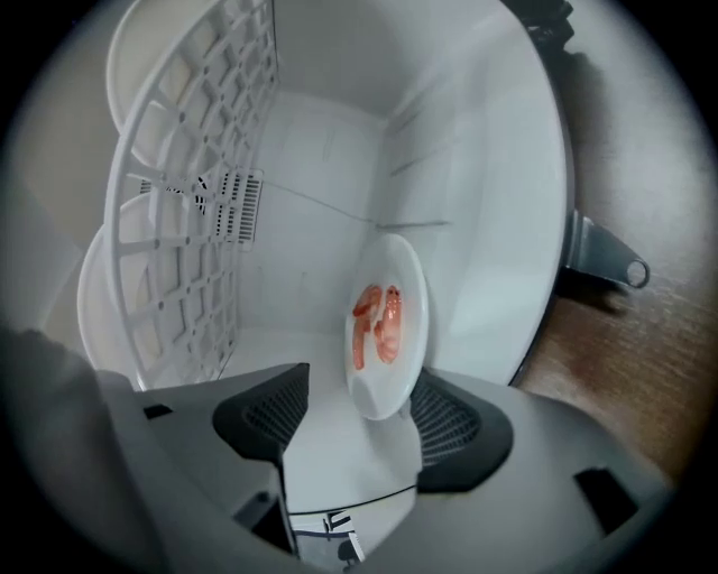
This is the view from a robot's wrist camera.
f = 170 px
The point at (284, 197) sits 0.191 m from the camera.
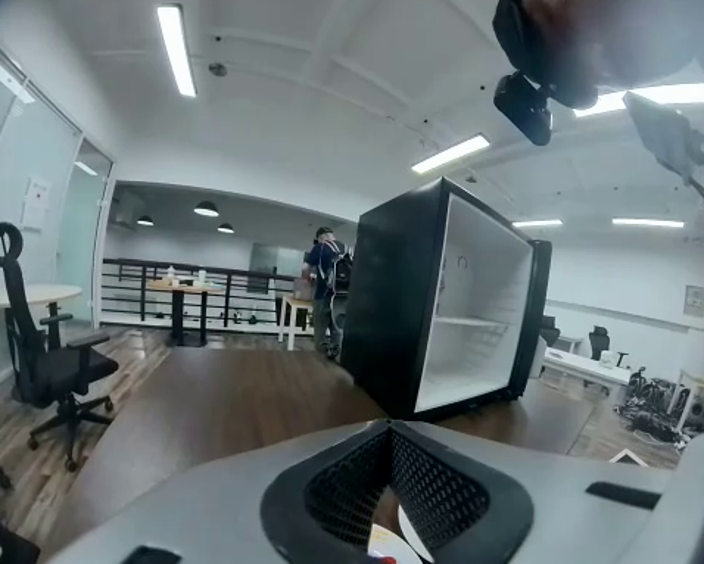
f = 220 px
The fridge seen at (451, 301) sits 0.677 m from the camera.
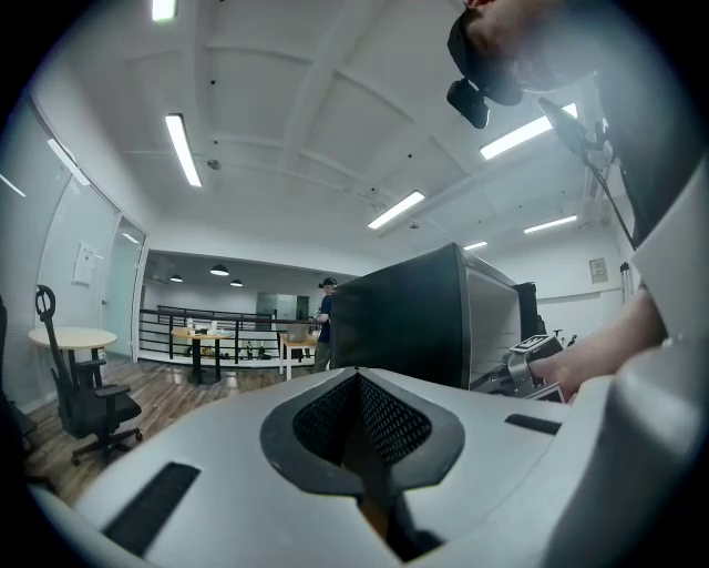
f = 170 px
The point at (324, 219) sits 3.719 m from the camera.
